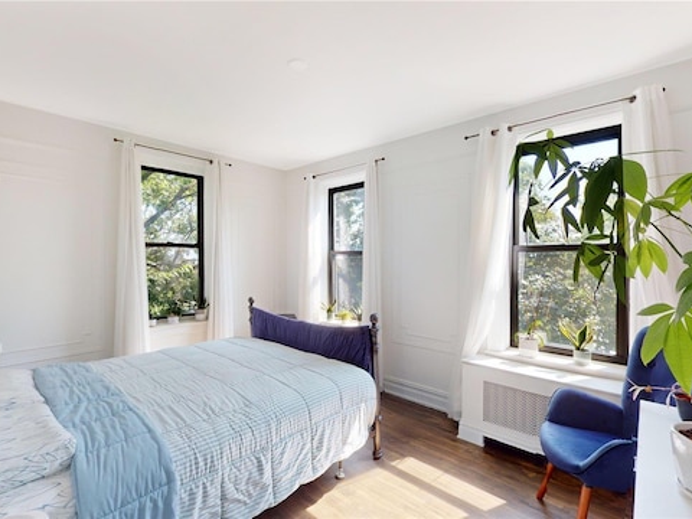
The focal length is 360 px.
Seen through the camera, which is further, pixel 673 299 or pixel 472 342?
pixel 472 342

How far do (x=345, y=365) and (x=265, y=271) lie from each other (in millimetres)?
2412

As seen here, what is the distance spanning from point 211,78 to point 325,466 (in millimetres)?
2580

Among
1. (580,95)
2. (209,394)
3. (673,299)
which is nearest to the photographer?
(209,394)

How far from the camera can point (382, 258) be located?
380cm

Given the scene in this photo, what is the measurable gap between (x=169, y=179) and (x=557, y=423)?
157 inches

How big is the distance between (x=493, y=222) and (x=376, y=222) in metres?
1.20

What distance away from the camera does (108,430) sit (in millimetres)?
1447

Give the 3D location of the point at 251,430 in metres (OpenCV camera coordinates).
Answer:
(-0.46, 0.83, 1.69)

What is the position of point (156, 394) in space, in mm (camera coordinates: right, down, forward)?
(-1041, 737, 1870)

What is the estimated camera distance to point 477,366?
2.79 m

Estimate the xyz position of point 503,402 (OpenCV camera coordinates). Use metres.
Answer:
(1.13, 1.04, 2.67)

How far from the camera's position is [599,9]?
6.11 ft

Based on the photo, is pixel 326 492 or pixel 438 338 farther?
pixel 438 338

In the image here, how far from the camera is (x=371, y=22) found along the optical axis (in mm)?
1878

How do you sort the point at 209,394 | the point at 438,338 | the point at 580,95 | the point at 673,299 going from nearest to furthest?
1. the point at 209,394
2. the point at 673,299
3. the point at 580,95
4. the point at 438,338

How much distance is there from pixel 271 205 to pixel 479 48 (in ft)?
10.2

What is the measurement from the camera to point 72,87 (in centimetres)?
242

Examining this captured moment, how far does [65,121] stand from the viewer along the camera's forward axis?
2.92 m

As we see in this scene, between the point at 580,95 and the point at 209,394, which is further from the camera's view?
the point at 580,95

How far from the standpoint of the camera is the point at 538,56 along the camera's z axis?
89.2 inches

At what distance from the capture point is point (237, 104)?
279 centimetres

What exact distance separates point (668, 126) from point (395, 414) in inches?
112
